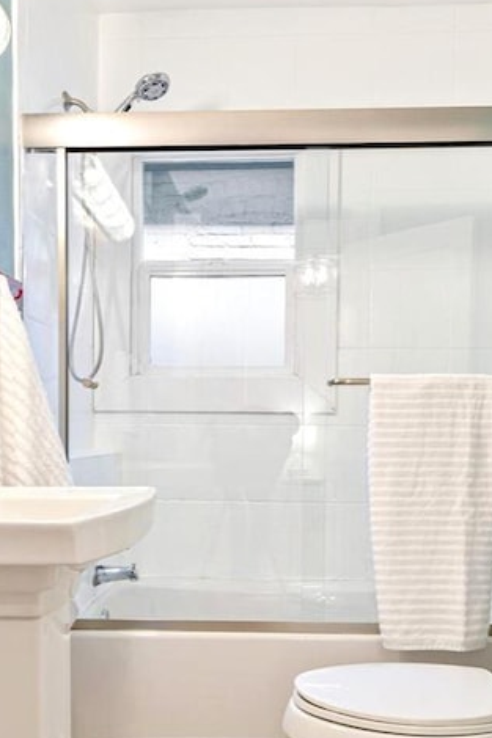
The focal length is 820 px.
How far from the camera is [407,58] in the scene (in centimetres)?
310

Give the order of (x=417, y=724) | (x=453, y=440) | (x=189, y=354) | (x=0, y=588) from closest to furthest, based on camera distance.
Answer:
(x=0, y=588) → (x=417, y=724) → (x=453, y=440) → (x=189, y=354)

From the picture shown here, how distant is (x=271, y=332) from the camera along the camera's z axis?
7.88 ft

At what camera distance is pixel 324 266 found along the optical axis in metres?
2.40

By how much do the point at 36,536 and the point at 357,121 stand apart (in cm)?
155

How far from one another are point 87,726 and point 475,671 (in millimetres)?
1031

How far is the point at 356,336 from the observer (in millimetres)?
2326

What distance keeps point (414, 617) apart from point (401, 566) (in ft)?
0.45

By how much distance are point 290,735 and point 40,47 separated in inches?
78.1

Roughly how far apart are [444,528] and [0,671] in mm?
1212

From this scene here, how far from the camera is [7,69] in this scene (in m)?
2.20

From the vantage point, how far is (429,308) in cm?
237

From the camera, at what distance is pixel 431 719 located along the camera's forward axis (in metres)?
1.42

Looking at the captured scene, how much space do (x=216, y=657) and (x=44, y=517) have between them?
0.79 m

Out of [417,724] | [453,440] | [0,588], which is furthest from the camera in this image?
[453,440]

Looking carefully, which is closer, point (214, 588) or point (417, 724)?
point (417, 724)

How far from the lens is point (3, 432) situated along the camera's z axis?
190cm

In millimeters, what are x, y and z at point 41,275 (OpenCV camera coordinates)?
(-567, -252, 2336)

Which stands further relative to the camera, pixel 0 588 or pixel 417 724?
pixel 417 724

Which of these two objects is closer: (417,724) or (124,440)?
(417,724)

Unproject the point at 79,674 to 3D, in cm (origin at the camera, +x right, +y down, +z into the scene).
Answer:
(-44, 81, 209)

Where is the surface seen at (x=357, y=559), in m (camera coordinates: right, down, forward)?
(0.30, 0.52, 2.18)

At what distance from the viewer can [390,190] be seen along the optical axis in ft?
7.75
